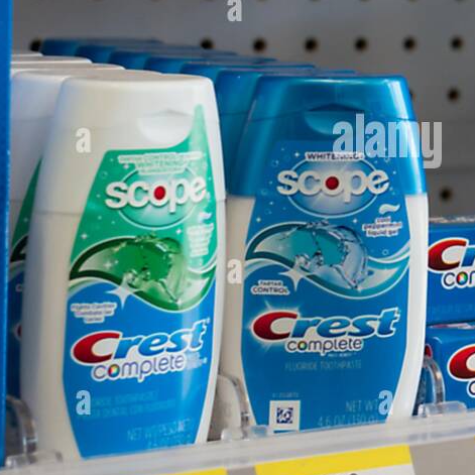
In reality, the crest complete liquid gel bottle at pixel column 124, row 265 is 74mm wide.
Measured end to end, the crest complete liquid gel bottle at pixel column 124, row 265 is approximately 145mm.
